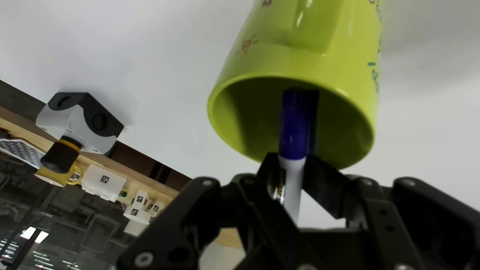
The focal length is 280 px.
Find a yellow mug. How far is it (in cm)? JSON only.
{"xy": [307, 43], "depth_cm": 11.6}
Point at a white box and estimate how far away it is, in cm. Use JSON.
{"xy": [102, 183], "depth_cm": 90.3}
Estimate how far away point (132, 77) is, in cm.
32.1
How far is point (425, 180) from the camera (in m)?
0.314
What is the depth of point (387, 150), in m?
0.290
